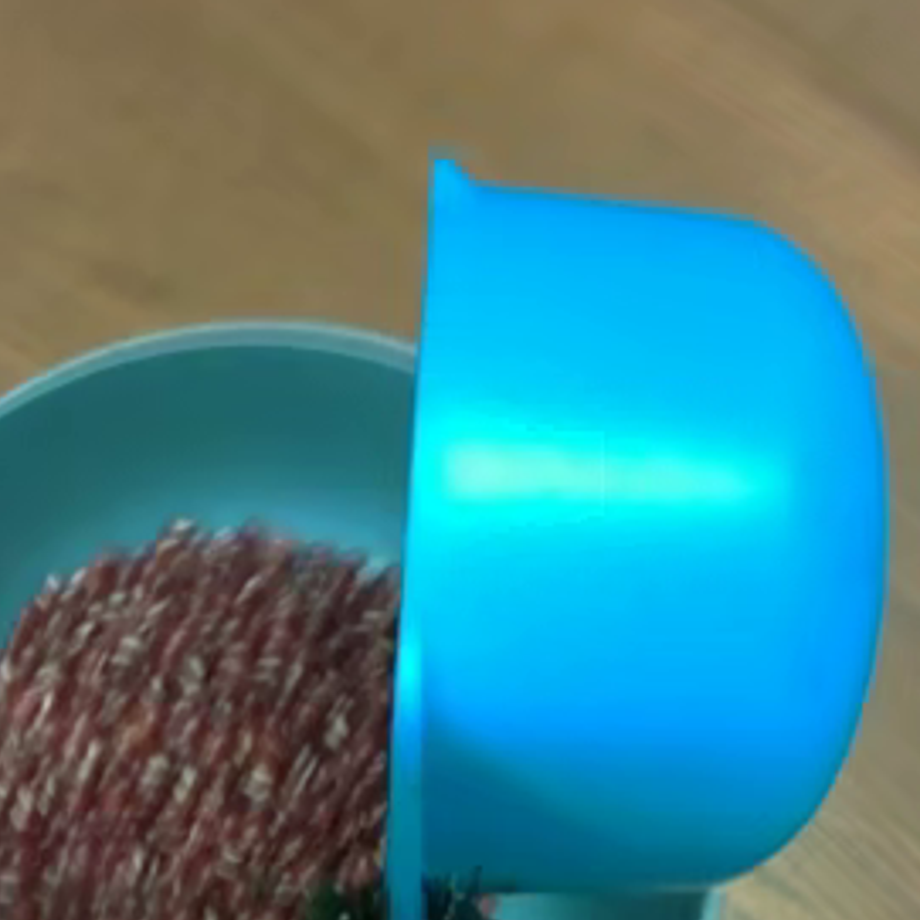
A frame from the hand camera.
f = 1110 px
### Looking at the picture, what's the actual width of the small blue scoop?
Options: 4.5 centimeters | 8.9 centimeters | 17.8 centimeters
4.5 centimeters

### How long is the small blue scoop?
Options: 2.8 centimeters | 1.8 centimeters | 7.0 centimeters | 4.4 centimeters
7.0 centimeters

